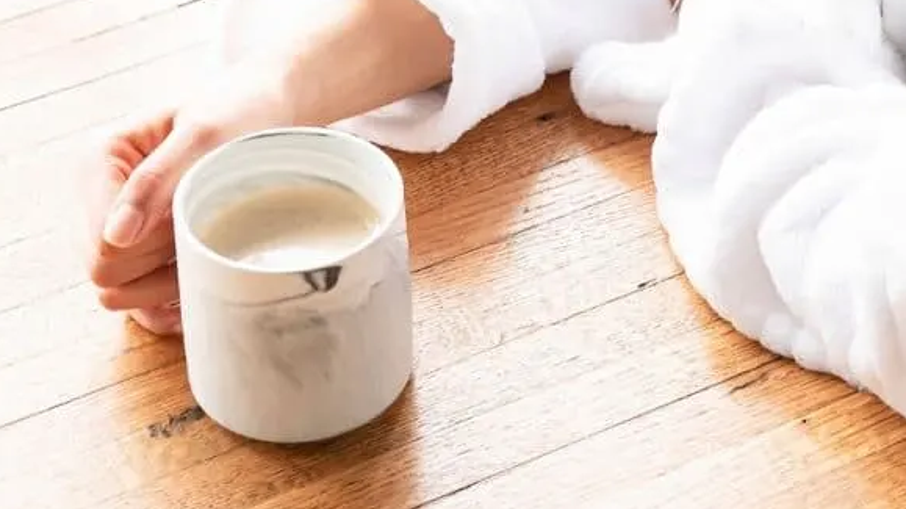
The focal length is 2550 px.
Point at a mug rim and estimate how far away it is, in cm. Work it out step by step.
Pixel: (288, 130)
Endpoints: (171, 212), (404, 185)
Apparent span = √((404 − 171)² + (212 − 185)²) = 235 px
Actual span ≈ 8.4 cm
Distance = focal length × actual span / apparent span = 2550 × 8.4 / 235 = 91.1 cm
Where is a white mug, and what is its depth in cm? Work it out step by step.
Pixel: (298, 312)
Endpoints: (288, 129), (301, 440)
Apparent span = √((301 − 288)² + (440 − 129)²) = 311 px
Actual span ≈ 11.2 cm
Distance = focal length × actual span / apparent span = 2550 × 11.2 / 311 = 91.8 cm
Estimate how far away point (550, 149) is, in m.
1.069
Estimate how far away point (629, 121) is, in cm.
107.4
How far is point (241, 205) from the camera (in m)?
0.936
